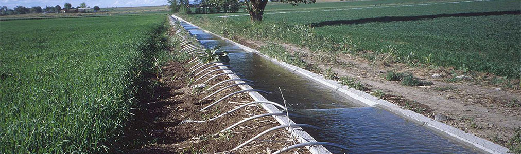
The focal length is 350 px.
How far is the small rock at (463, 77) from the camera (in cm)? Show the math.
Endpoints: (455, 77), (471, 77)
True size ≈ 29.9 cm
Apparent size = 471 − 455 = 16 px
Distance = focal length × true size ÷ apparent size = 350 × 29.9 ÷ 16 = 654.1 cm
